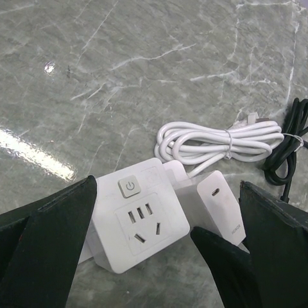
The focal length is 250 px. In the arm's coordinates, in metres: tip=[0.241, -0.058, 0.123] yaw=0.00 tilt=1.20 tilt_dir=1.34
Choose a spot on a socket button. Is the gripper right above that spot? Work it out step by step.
Socket button: at (129, 186)
Spot straight below the gripper: (150, 189)
Gap right in the image ≈ -0.014 m
Gap up in the image ≈ 0.001 m
Image right, in the arm's axes = (cos(yaw), sin(yaw)) = (cos(0.00), sin(0.00)) = (1.000, 0.000)
Image up, in the arm's axes = (-sin(yaw), cos(yaw)) = (0.000, 1.000)
Move = gap right * image right + gap up * image up = -0.014 * (1.000, 0.000) + 0.001 * (0.000, 1.000) = (-0.014, 0.001) m
New position = tip + move = (0.241, -0.058) + (-0.014, 0.001) = (0.227, -0.057) m
Length of the move = sqrt((-0.014)^2 + 0.001^2) = 0.014 m
Lined up (within 0.02 m)? 0.014 < 0.02, so yes
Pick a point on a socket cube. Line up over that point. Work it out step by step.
Socket cube: at (136, 221)
Spot straight below the gripper: (150, 189)
Gap right in the image ≈ -0.009 m
Gap up in the image ≈ -0.021 m
Image right, in the arm's axes = (cos(yaw), sin(yaw)) = (cos(0.00), sin(0.00)) = (1.000, 0.000)
Image up, in the arm's axes = (-sin(yaw), cos(yaw)) = (0.000, 1.000)
Move = gap right * image right + gap up * image up = -0.009 * (1.000, 0.000) + (-0.021) * (0.000, 1.000) = (-0.009, -0.021) m
New position = tip + move = (0.241, -0.058) + (-0.009, -0.021) = (0.232, -0.079) m
Length of the move = sqrt((-0.009)^2 + (-0.021)^2) = 0.023 m
Lined up before moving (within 0.02 m)? 0.023 >= 0.02, so no
